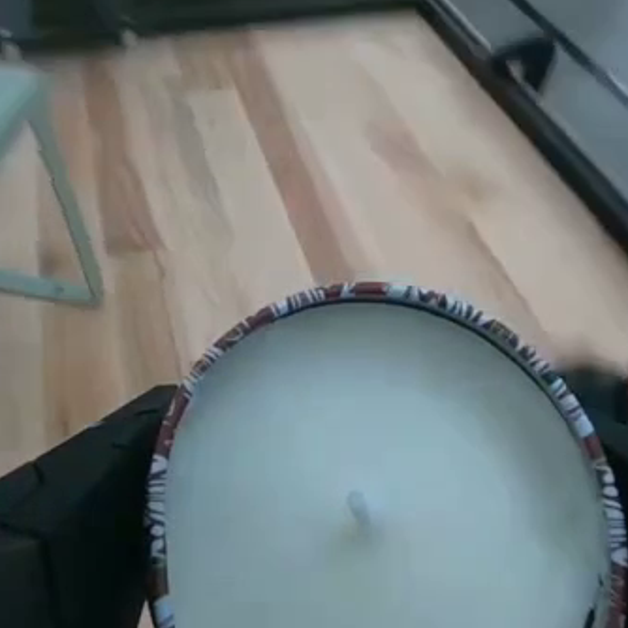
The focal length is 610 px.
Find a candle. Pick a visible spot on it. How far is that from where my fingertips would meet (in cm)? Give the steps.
Where the fingertips would meet: pixel (356, 414), depth: about 10.9 cm
Candle: pixel (380, 469), depth: about 9.0 cm
Ahead = object depth - fingertip depth = 9.0 - 10.9 = -1.9 cm
Right of the fingertips: about 0.2 cm
Down from the fingertips: about 0.5 cm
Total distance = sqrt(ahead^2 + right^2 + down^2) = sqrt((-1.9)^2 + 0.2^2 + 0.5^2) = 2.0 cm
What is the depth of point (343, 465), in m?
0.090
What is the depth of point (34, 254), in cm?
40.6
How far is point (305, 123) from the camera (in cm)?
51.4
